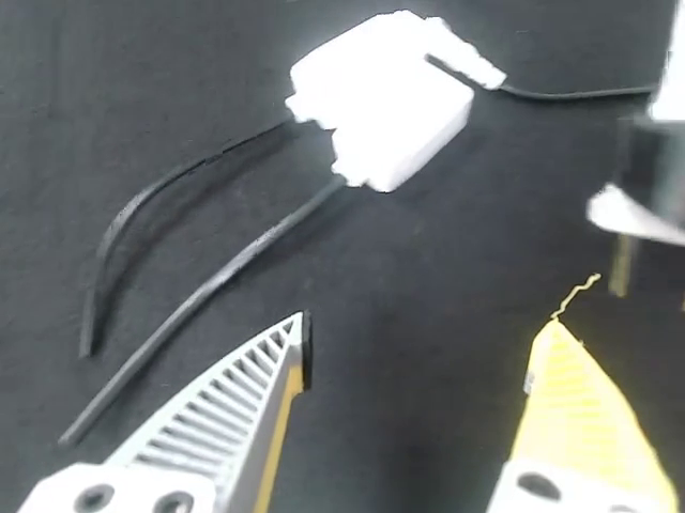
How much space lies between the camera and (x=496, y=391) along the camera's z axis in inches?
6.46

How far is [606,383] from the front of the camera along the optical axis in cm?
10.1

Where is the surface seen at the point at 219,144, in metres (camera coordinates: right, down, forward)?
(-0.049, -0.047, 0.213)

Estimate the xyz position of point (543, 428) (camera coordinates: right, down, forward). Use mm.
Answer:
(40, 33, 92)

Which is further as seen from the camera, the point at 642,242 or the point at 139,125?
the point at 139,125

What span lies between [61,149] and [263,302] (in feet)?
0.403

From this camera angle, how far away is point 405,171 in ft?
0.629

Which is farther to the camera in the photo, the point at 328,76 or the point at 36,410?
the point at 328,76

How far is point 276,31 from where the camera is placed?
0.788 ft

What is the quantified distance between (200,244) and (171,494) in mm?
132

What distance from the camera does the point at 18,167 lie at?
0.219 m

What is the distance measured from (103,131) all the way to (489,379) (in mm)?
195

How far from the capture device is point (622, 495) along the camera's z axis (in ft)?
0.234

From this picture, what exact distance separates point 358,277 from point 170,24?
16.8cm

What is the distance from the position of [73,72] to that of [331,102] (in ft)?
0.443

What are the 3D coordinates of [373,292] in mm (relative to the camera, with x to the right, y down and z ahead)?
(15, 15, 181)

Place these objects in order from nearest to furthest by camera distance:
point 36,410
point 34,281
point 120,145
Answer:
point 36,410, point 34,281, point 120,145

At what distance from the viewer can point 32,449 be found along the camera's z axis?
0.552ft

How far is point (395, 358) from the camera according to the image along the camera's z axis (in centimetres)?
17.1

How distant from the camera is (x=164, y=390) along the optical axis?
173 millimetres

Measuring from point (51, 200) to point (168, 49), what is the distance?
93 mm

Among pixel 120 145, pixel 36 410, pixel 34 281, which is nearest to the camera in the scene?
pixel 36 410

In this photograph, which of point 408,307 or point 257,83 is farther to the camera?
point 257,83
